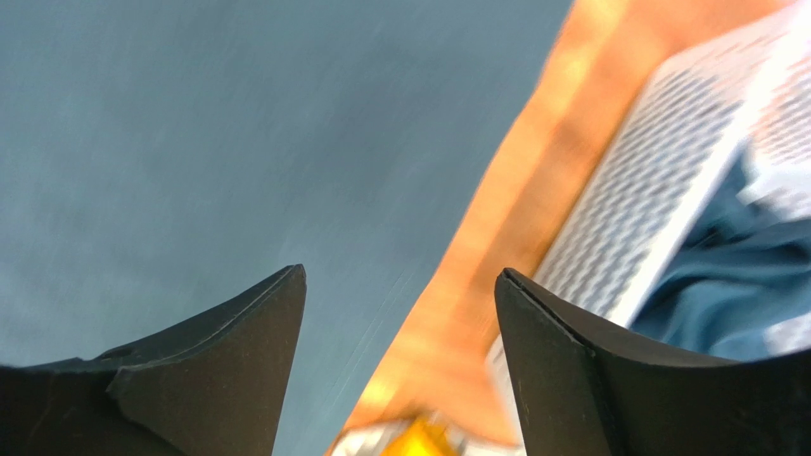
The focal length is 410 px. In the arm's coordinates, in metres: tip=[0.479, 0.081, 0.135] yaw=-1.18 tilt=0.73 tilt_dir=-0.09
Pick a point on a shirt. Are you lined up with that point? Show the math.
Shirt: at (727, 300)
Going straight down, the gripper lands at: (329, 213)
Error right in the picture ≈ 0.260 m
Error up in the picture ≈ -0.070 m
Picture right, in the arm's axes = (cos(yaw), sin(yaw)) = (cos(-1.18), sin(-1.18)) = (0.381, -0.925)
Picture up, in the arm's axes = (-sin(yaw), cos(yaw)) = (0.925, 0.381)
Move = error right * picture right + error up * picture up = 0.260 * (0.381, -0.925) + (-0.070) * (0.925, 0.381) = (0.034, -0.267) m
Target = tip + move = (0.479, 0.081) + (0.034, -0.267) = (0.513, -0.186) m
Distance to move = sqrt(0.034^2 + (-0.267)^2) = 0.269 m
Lined up (within 0.02 m)? 0.269 >= 0.02, so no
